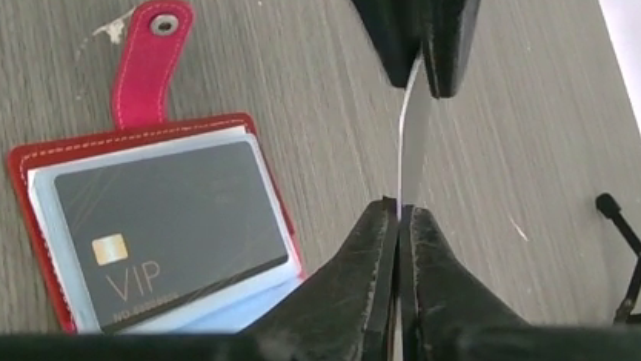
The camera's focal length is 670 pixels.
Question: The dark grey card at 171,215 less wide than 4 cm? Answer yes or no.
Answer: no

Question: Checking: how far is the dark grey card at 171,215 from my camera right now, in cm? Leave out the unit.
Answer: 24.0

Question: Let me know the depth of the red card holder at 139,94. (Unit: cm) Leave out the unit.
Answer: 24.7

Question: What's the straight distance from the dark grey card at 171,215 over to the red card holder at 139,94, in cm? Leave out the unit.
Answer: 4.7

